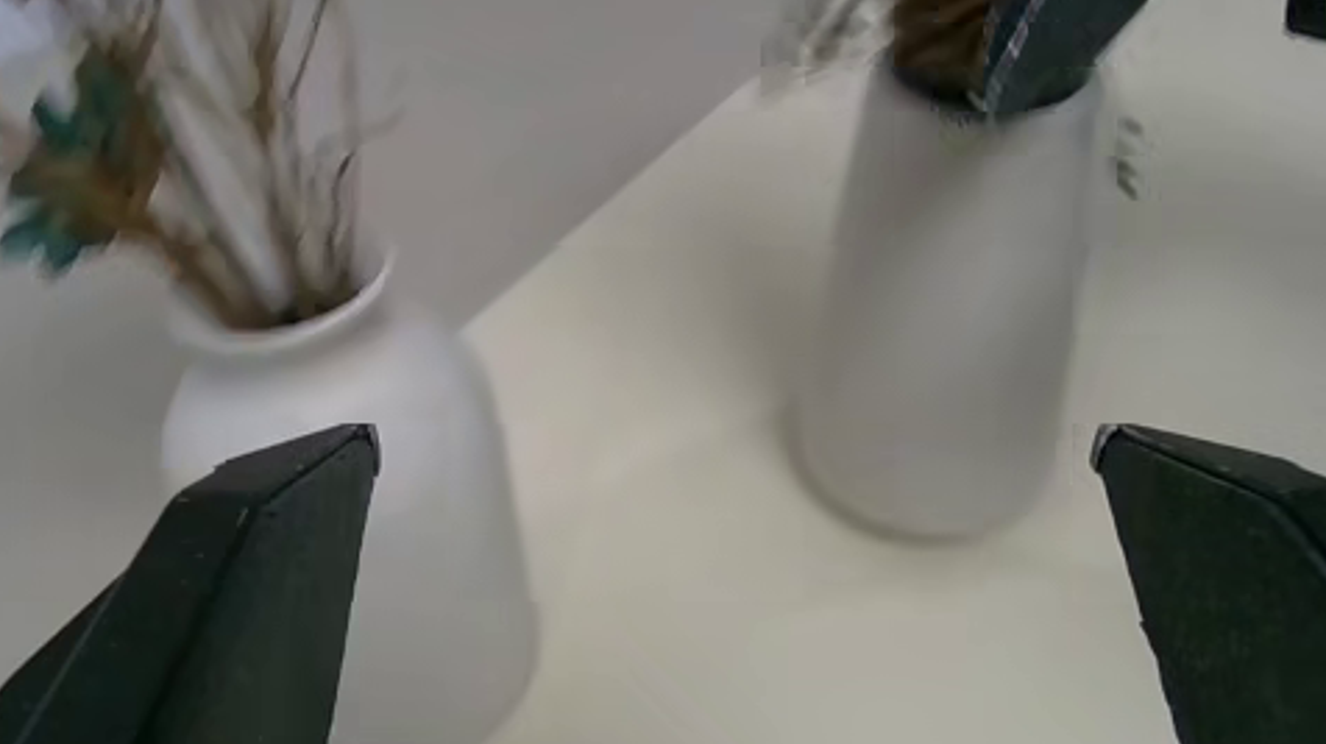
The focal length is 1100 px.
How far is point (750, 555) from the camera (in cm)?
33.9
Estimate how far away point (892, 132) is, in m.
0.26
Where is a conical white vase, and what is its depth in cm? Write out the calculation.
Location: (934, 385)
Edges: (827, 282), (1075, 322)
Span in the image = √((1075 - 827)² + (322 - 282)²) = 251 px
Actual span ≈ 6.9 cm
Distance from the camera = focal length · actual span / span in the image = 1100 · 6.9 / 251 = 30.2 cm
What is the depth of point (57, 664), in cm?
6.3
